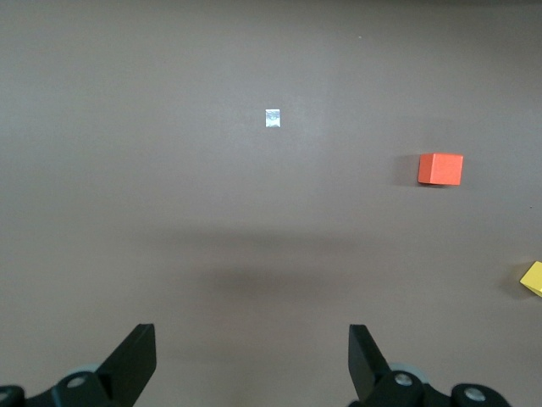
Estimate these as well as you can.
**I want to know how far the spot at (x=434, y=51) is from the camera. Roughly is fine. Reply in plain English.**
About 21 inches from the camera.

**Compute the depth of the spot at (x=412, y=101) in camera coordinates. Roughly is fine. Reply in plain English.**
Looks like 22 inches.

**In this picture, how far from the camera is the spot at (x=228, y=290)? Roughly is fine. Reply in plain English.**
Looks like 24 inches.

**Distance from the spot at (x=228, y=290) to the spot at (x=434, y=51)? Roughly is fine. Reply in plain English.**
Looks like 21 inches.

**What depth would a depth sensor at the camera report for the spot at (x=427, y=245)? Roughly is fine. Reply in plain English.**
Looks like 23 inches.

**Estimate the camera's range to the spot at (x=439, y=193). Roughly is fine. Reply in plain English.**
Estimated at 23 inches.

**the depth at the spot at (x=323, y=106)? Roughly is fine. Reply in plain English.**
Roughly 22 inches from the viewpoint.

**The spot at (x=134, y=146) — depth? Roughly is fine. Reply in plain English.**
Approximately 22 inches.

